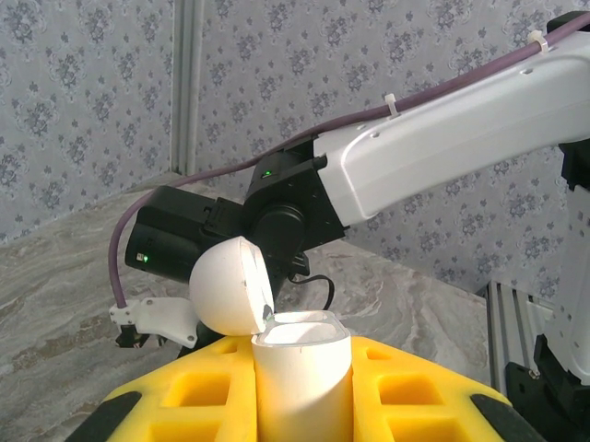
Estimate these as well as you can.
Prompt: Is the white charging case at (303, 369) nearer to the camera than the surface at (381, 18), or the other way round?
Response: white charging case at (303, 369)

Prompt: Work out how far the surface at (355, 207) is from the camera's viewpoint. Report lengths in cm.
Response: 24.2

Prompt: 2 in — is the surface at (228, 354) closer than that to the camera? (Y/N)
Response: N

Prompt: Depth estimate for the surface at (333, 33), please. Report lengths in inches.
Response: 25.2

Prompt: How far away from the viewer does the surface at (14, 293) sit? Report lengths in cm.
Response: 46.0

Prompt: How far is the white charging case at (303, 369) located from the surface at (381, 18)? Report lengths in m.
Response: 0.663

